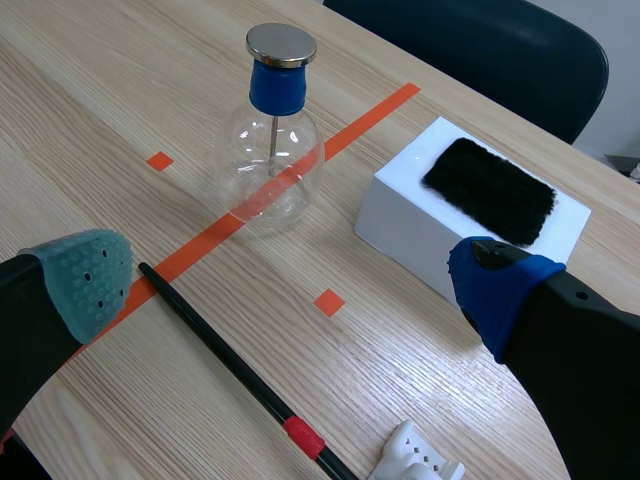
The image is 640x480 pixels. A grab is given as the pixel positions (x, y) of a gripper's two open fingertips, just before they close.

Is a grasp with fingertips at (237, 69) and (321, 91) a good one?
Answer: Yes

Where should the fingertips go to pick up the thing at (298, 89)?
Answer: [[231, 76], [325, 86]]

